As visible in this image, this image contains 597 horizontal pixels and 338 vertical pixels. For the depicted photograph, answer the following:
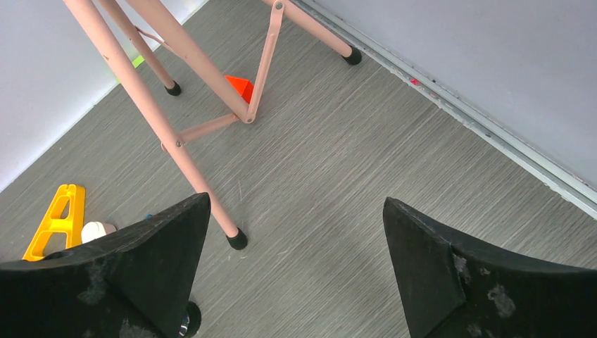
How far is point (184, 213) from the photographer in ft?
0.40

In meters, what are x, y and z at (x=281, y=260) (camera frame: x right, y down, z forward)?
(-0.021, 0.101, 0.339)

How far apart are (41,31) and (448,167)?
1.873 ft

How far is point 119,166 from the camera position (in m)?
0.46

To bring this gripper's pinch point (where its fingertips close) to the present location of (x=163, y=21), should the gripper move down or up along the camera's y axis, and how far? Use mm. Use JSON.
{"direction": "up", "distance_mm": 133}

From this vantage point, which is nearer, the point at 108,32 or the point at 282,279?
the point at 108,32

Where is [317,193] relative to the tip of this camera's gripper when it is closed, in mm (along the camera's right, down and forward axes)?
(23, 10, 202)

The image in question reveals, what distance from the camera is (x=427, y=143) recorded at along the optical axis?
1.091 ft

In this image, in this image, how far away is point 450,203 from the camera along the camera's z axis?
1.009ft

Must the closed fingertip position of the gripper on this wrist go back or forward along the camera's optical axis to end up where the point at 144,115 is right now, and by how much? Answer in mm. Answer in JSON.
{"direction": "forward", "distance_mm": 74}

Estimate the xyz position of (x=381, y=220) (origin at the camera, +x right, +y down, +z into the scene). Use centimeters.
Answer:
(8.6, 5.4, 32.2)

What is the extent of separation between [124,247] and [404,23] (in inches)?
13.01

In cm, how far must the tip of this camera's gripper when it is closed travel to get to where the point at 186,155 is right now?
14.4

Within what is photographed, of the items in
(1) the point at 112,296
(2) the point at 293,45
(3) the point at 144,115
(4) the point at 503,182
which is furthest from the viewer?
(2) the point at 293,45

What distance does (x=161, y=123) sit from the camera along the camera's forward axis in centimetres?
23.0

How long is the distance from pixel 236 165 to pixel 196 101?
0.437 feet

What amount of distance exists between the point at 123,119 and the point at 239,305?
0.35m

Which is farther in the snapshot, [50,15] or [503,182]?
[50,15]

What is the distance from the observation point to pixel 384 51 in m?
0.38

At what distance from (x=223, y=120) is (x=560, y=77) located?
0.31 meters

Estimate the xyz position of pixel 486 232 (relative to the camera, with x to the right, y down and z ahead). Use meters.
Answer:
(0.179, 0.060, 0.290)

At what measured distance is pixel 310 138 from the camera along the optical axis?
376mm

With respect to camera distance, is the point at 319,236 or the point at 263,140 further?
the point at 263,140

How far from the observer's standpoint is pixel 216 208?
0.30 m

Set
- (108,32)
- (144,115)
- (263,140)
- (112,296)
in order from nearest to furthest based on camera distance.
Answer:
(112,296)
(108,32)
(144,115)
(263,140)

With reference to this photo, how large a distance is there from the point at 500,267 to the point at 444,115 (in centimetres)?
30.7

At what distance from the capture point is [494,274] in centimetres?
6.5
